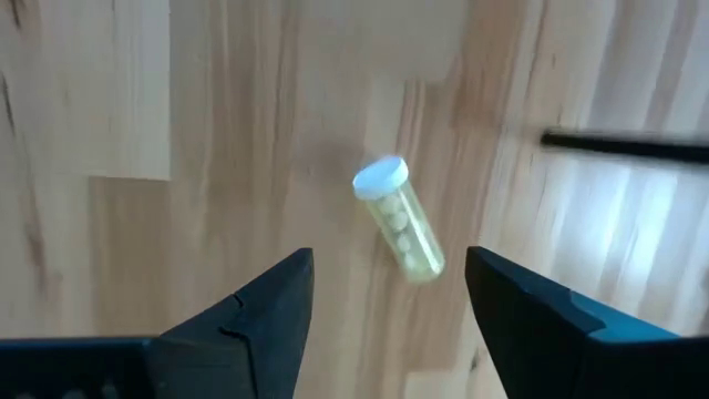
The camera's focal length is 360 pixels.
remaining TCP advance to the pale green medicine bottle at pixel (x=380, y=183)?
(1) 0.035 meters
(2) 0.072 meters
2
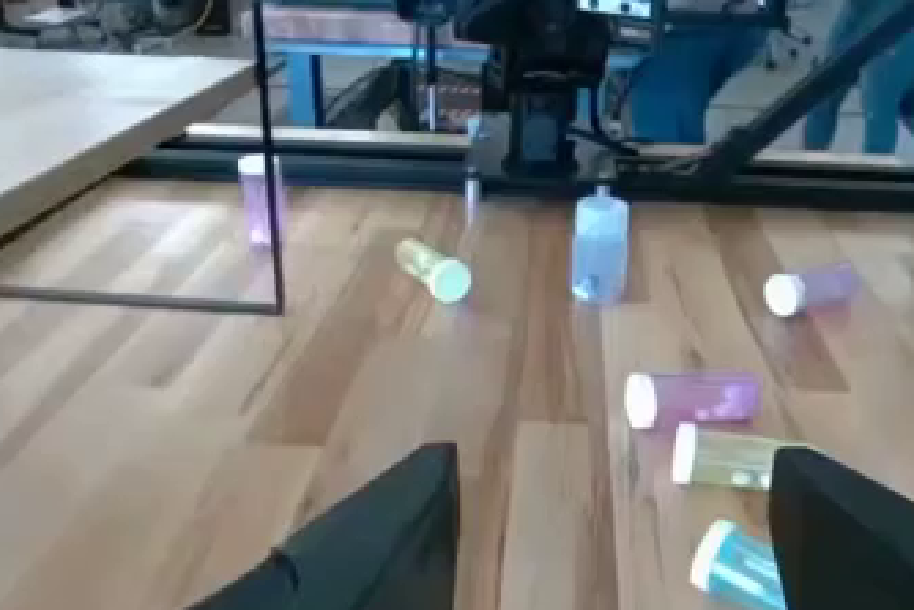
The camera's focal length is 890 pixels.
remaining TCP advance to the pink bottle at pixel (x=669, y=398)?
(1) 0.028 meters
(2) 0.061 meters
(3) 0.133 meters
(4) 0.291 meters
4
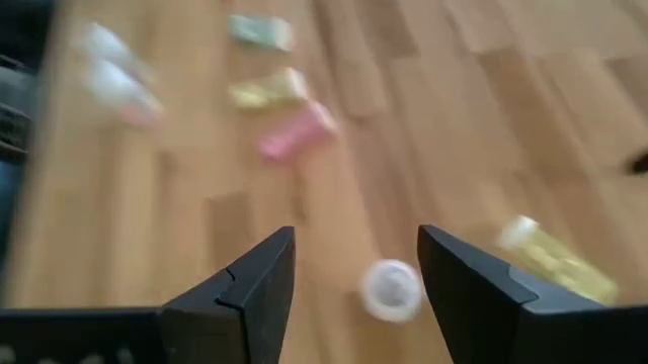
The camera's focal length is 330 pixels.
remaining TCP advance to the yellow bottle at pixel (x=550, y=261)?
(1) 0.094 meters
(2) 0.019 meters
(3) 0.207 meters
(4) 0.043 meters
1
